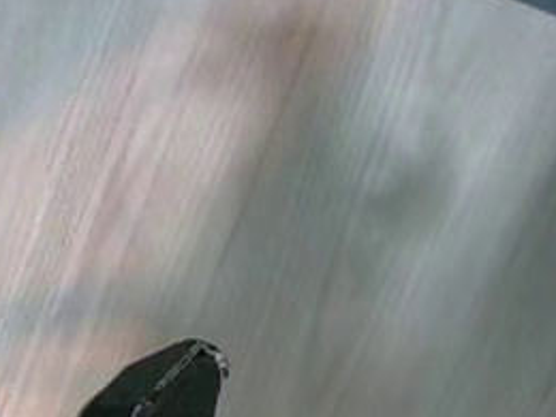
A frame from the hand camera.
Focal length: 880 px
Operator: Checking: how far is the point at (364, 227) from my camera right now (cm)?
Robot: about 48.9 centimeters
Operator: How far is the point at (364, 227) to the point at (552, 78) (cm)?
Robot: about 13.2 centimeters
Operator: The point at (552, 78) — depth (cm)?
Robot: about 46.3 centimeters
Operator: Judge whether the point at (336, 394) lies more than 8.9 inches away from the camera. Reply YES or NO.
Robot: YES
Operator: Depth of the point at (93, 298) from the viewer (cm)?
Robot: about 53.5 centimeters
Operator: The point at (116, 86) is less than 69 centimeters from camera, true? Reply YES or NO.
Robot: YES
